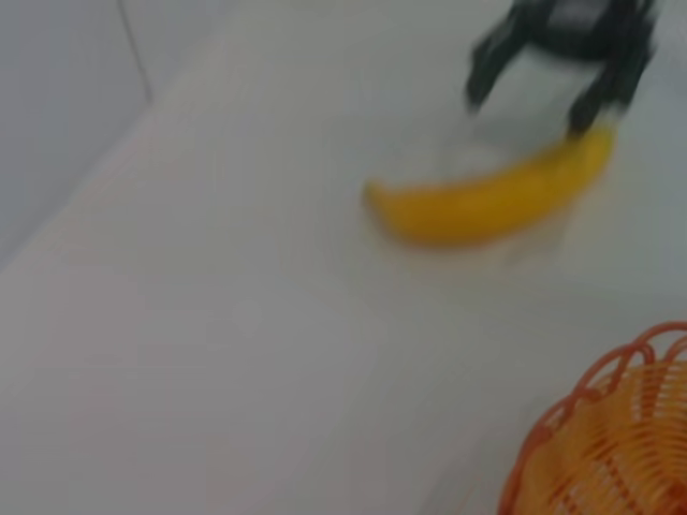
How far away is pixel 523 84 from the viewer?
0.614m

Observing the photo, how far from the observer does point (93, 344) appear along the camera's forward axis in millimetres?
436

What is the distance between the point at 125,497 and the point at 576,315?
0.279m

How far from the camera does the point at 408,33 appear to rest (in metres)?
0.730

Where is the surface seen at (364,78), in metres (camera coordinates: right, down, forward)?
(0.028, -0.185, 0.665)

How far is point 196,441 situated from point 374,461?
10.1cm

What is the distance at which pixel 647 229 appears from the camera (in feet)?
1.481

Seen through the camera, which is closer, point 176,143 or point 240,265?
point 240,265

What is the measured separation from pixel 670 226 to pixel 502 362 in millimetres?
168

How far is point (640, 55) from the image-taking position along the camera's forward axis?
1.422 feet

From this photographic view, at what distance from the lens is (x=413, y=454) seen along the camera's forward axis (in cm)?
34.4

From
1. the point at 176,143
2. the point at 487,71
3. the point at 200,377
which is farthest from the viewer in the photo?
the point at 176,143

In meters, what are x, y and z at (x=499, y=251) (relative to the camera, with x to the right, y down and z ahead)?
(0.113, -0.006, 0.453)

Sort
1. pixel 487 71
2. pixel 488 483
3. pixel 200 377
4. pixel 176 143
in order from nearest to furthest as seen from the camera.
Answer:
pixel 488 483 → pixel 200 377 → pixel 487 71 → pixel 176 143

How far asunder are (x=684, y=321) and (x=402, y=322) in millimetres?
165

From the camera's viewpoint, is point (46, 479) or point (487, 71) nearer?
point (46, 479)

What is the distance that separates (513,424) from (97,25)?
18.42 inches

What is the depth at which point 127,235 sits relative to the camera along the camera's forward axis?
1.710 feet

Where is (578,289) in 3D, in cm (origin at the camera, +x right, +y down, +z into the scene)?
(15.3, 1.8, 41.8)

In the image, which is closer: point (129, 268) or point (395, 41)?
point (129, 268)

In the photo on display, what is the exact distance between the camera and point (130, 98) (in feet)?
2.030

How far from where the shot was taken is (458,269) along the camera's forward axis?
0.444m

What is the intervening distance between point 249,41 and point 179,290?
0.414 meters
